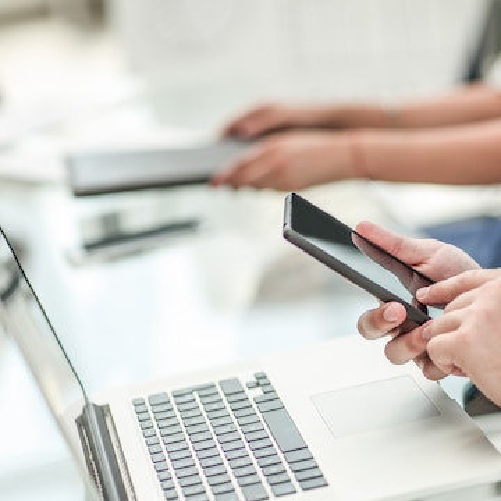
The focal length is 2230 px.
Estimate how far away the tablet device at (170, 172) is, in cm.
220.2
